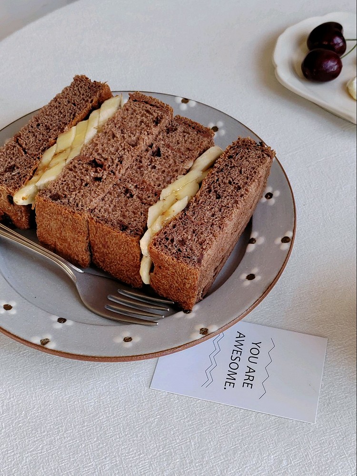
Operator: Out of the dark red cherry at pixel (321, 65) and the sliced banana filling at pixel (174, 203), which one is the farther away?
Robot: The dark red cherry.
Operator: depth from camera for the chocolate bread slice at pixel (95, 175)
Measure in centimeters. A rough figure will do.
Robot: Around 44 centimeters.
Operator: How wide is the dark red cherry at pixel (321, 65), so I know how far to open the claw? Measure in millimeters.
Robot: Around 27 millimeters.
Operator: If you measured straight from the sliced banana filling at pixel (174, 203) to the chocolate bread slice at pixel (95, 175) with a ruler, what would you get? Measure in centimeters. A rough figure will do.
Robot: Around 5 centimeters.
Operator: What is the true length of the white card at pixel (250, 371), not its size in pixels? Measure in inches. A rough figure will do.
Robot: Around 3 inches.
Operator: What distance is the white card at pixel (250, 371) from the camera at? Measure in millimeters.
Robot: Around 412 millimeters.
